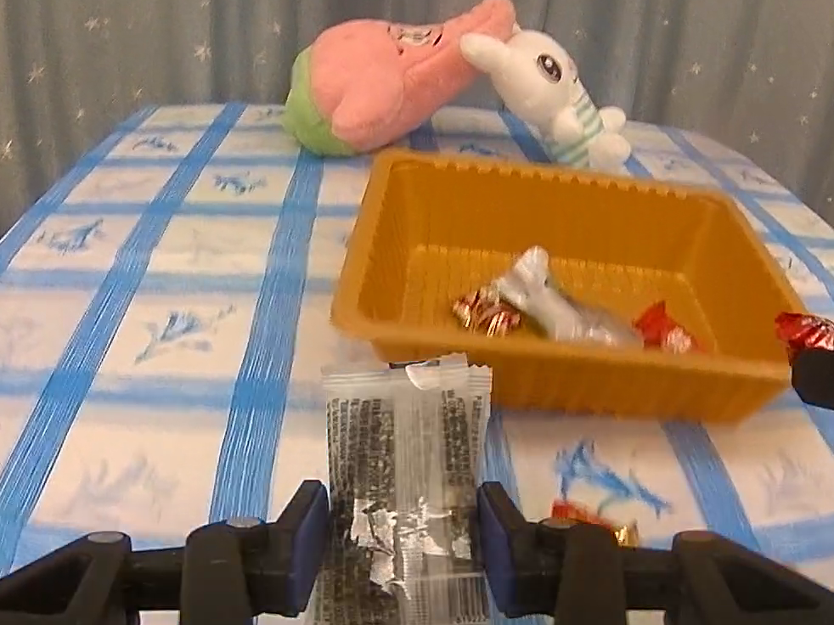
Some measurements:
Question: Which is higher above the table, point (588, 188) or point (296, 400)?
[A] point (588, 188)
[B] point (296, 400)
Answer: [A] point (588, 188)

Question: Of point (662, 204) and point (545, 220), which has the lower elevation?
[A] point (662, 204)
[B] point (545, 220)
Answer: [B] point (545, 220)

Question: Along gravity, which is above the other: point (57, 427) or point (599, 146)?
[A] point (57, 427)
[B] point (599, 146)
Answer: [B] point (599, 146)

